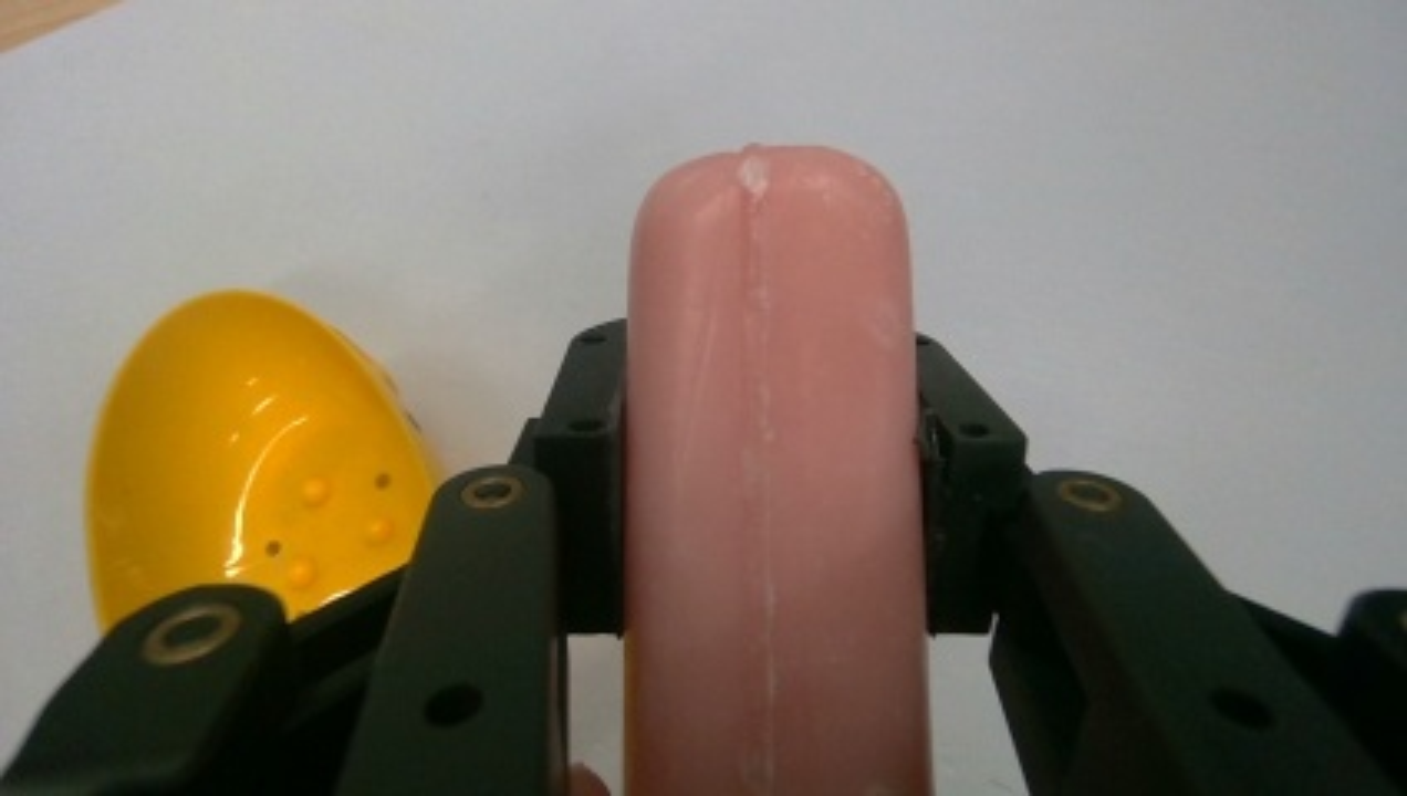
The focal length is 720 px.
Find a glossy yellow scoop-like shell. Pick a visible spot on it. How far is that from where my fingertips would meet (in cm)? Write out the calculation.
Where the fingertips would meet: pixel (735, 367), depth ≈ 10.8 cm
Glossy yellow scoop-like shell: pixel (250, 449), depth ≈ 18.7 cm
Ahead = object depth − fingertip depth = 18.7 − 10.8 = 7.9 cm
Right of the fingertips ≈ -12.3 cm
Down from the fingertips ≈ 1.8 cm
Distance = √(ahead² + right² + down²) = √(7.9² + (-12.3)² + 1.8²) = 14.7 cm
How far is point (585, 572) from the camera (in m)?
0.081
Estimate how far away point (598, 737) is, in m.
0.191
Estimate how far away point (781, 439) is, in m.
0.074
